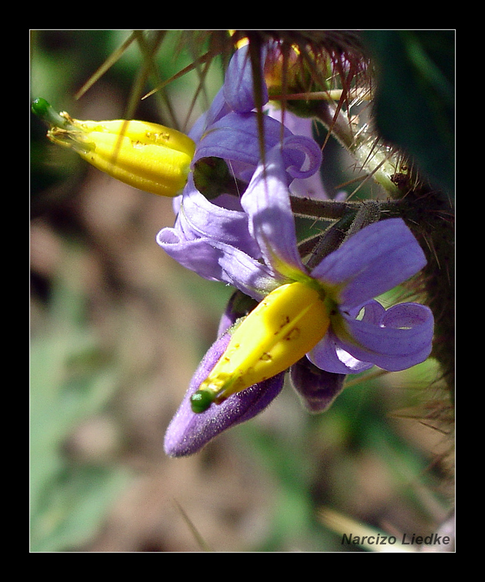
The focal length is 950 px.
The distance from the camera to the purple flower at pixel 342,289 is six centimetres.
The distance from the camera to the thorny stem at pixel 361,146 is seven centimetres.
The distance from the camera to the yellow anther cone at pixel 125,150 is seven centimetres.
The distance from the camera to the green stem tip at pixel 49,113 is seven centimetres.
